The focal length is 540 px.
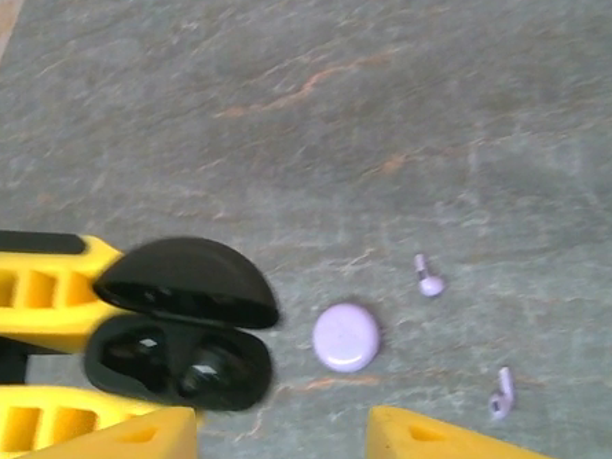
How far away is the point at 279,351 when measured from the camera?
1.398 ft

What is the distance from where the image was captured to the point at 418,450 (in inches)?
2.89

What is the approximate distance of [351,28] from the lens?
0.484 m

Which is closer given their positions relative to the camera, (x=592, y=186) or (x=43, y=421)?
(x=43, y=421)

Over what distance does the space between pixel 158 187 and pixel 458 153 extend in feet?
0.914

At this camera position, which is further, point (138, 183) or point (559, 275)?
point (138, 183)

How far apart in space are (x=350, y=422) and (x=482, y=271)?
5.68 inches

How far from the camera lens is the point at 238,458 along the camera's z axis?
0.414 metres

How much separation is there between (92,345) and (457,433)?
0.092 meters

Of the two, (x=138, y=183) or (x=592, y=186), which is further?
(x=138, y=183)

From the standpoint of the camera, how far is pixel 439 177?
0.417m

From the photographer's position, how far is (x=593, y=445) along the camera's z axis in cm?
33.6

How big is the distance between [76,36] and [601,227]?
0.587 m

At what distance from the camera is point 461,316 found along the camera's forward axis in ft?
1.259

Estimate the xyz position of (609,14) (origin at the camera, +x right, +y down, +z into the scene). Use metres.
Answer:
(0.224, -0.159, 0.403)

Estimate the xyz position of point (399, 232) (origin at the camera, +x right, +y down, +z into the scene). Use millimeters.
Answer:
(71, 3, 417)

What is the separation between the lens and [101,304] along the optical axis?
140mm
